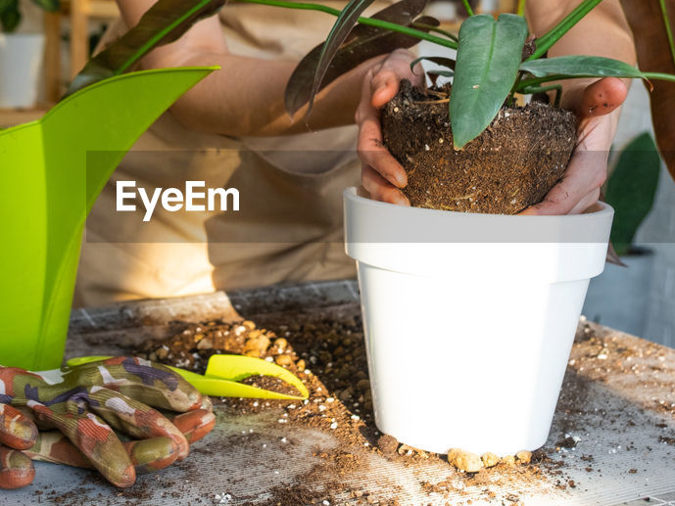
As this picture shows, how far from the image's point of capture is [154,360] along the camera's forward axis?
2.51 ft

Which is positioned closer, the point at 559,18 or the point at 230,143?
the point at 559,18

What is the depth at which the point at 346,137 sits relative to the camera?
119cm

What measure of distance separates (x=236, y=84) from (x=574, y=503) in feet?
1.66

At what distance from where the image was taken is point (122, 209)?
1.16 m

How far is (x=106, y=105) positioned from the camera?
616 mm

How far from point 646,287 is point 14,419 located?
2.21m

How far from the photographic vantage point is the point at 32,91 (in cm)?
238

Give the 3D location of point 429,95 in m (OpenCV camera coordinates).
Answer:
(0.06, -0.10, 0.61)

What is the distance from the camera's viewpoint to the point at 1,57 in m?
2.29

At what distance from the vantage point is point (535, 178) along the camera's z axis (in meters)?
0.58

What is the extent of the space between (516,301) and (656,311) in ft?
7.28

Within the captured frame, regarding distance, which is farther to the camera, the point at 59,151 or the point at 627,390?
the point at 627,390

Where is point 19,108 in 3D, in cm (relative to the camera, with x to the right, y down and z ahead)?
(-80, -36, 237)

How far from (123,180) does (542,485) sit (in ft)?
2.32

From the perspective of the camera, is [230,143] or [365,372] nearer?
[365,372]

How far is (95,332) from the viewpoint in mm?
857

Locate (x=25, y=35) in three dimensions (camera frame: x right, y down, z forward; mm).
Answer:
(-762, -531, 2303)

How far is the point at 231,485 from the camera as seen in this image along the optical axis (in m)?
0.56

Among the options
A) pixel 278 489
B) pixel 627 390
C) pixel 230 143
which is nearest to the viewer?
pixel 278 489

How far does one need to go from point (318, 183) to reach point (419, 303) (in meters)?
0.57

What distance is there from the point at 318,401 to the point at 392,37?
0.90 ft

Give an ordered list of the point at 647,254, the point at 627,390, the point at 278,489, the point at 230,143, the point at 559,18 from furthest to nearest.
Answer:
the point at 647,254 > the point at 230,143 > the point at 559,18 > the point at 627,390 > the point at 278,489
